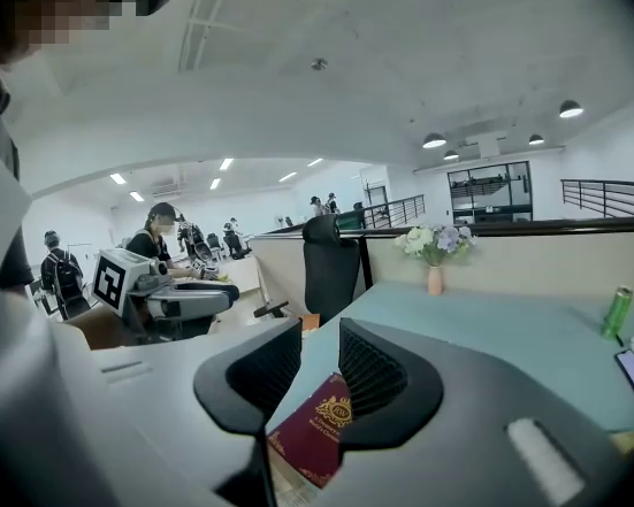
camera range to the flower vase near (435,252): 1.9 ft.
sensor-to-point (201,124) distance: 5.0 ft.
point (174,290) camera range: 0.6 ft.
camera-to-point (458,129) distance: 11.0 ft.
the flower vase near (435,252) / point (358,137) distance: 11.5 ft.
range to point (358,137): 10.1 ft.
